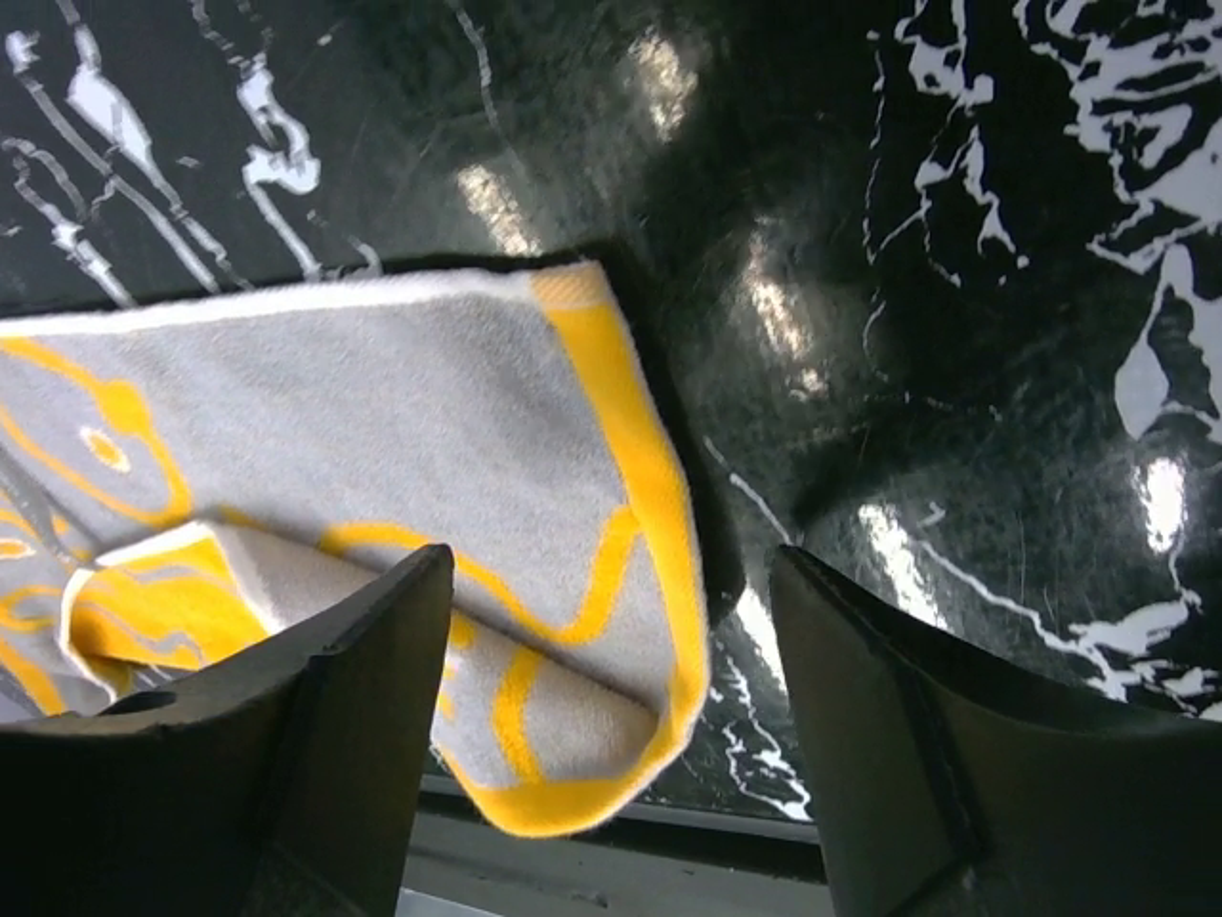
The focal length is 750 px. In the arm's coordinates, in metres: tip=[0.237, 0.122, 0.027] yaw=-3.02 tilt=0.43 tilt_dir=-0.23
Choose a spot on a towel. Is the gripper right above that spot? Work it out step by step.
Towel: pixel (222, 459)
Where the gripper would land: (638, 515)
Offset right in the image ≈ -0.129 m
Offset up in the image ≈ -0.027 m (measured in the arm's xy plane; from this camera angle, the point appears above the landing spot)
Image right, in the arm's axes = (cos(yaw), sin(yaw)) = (cos(-3.02), sin(-3.02)) = (-0.993, -0.121)
Image up, in the arm's axes = (-sin(yaw), cos(yaw)) = (0.121, -0.993)
Move = offset right × image right + offset up × image up = -0.129 × (-0.993, -0.121) + (-0.027) × (0.121, -0.993) = (0.125, 0.042) m
New position = tip + move = (0.237, 0.122) + (0.125, 0.042) = (0.362, 0.164) m
Length of the move = √(0.125² + 0.042²) = 0.132 m
Lined up (within 0.02 m)? 0.132 ≥ 0.02, so no
